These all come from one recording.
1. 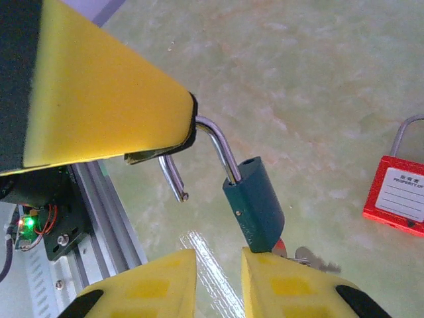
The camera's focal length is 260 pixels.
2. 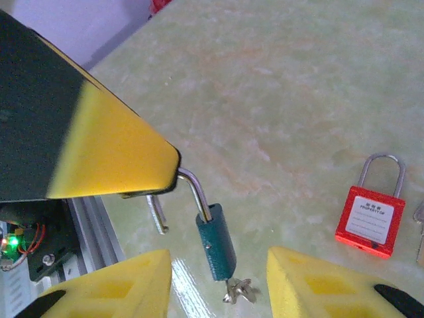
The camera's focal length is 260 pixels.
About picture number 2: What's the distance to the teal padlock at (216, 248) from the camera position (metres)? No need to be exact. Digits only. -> 0.10
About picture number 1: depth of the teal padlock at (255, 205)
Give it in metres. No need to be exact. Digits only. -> 0.08
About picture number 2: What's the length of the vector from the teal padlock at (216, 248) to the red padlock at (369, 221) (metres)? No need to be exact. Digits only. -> 0.15
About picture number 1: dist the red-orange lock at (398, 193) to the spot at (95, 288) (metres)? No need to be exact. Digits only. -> 0.19
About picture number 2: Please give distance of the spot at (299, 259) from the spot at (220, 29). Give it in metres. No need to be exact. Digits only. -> 0.41
